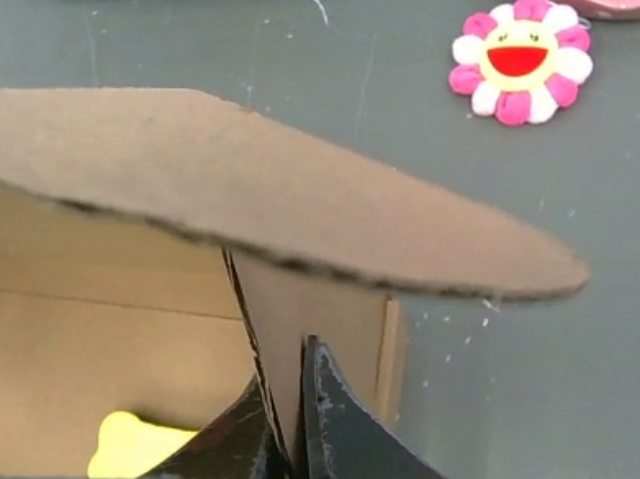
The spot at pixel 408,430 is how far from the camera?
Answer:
~291 millimetres.
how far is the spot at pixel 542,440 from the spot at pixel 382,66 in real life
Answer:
~221 millimetres.
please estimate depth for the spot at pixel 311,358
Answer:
~131 millimetres.
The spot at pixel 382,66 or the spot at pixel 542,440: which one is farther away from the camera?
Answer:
The spot at pixel 382,66.
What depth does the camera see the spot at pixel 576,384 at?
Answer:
~283 millimetres.
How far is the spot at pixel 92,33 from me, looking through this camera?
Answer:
~440 millimetres.
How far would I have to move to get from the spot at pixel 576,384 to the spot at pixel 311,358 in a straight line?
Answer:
~196 millimetres.
